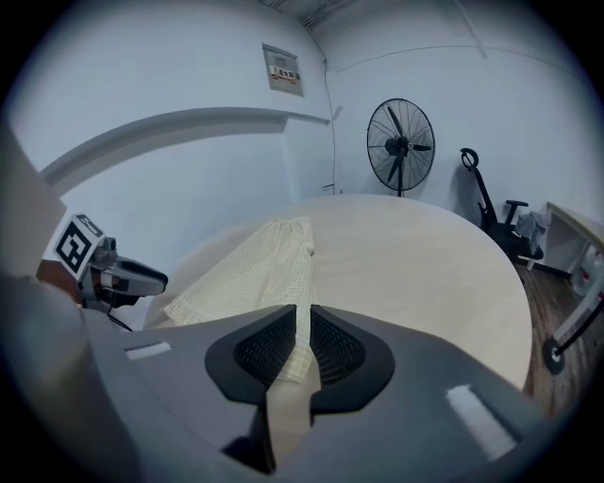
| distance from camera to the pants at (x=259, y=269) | 0.290 meters |
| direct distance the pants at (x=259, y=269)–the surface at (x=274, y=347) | 0.230 meters |
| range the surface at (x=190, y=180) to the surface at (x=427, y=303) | 1.201 meters |
